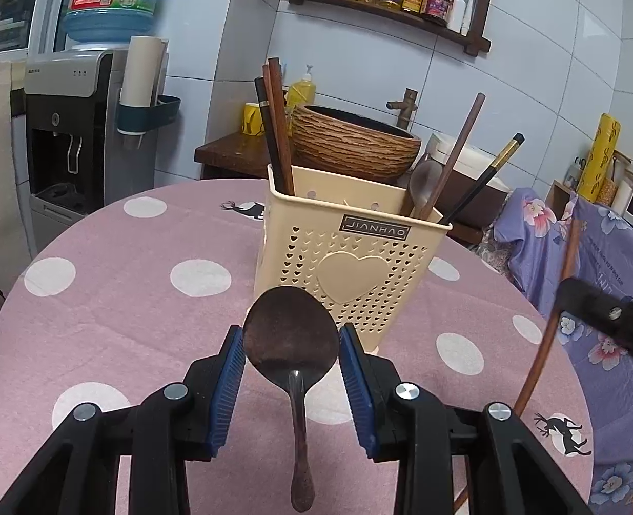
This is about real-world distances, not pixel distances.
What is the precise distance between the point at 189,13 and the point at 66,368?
34.44 inches

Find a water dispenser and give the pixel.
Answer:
(82, 129)

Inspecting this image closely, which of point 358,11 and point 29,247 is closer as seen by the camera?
point 29,247

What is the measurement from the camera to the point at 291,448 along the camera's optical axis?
0.20 meters

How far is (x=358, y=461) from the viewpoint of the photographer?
0.676 ft

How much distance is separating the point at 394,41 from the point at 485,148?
0.53 metres

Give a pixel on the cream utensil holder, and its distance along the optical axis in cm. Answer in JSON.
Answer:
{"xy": [351, 273], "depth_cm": 23.6}

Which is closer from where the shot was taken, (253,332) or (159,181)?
(253,332)

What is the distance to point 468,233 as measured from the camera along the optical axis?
74.9cm

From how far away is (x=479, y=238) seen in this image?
2.466 ft

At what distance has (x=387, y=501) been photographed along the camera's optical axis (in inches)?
7.03

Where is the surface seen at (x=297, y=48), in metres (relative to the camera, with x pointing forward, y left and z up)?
(0.975, 0.058, 0.767)

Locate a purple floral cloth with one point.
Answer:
(620,278)

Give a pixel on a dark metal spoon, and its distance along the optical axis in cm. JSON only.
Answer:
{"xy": [292, 342], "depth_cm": 12.0}

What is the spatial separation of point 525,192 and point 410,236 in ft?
2.61

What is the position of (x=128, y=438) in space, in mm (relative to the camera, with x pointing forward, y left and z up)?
(59, 46, -46)

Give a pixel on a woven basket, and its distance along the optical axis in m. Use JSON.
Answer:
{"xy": [353, 144], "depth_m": 0.727}

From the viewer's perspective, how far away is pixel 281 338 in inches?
4.74

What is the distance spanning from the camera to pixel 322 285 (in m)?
0.24

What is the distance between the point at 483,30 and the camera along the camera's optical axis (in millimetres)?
794

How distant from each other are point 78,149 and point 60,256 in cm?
46.9

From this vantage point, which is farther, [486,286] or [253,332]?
[486,286]
